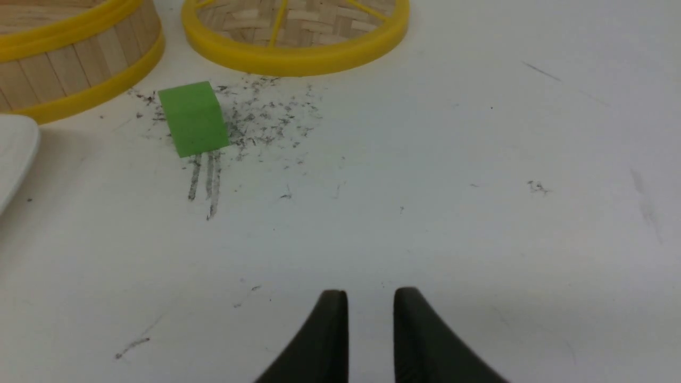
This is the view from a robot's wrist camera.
Depth of point (62, 234) from the viewer? [centimeters]
=> 28.3 centimeters
What is the distance between the camera and point (88, 163)? [centimeters]
=> 32.9 centimeters
Let me know how far beyond point (607, 333) point (376, 150) sits along the viewing direction. [centimeters]
=> 10.1 centimeters
Need the farther of point (351, 170) and point (566, 19) from the camera.
=> Point (566, 19)
Estimate the distance between the camera and point (86, 294). [centimeters]
=> 25.4 centimeters
